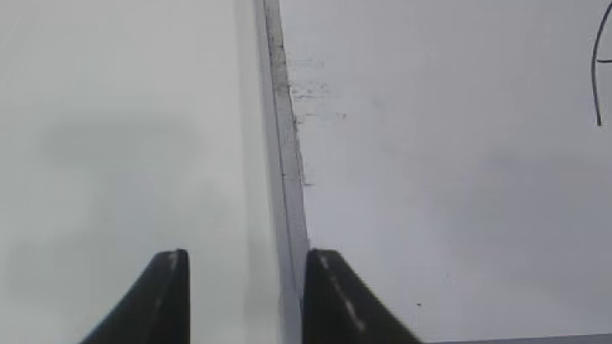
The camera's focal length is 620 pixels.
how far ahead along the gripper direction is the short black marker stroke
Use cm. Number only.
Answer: 31
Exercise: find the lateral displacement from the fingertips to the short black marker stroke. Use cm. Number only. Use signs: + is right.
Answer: +24
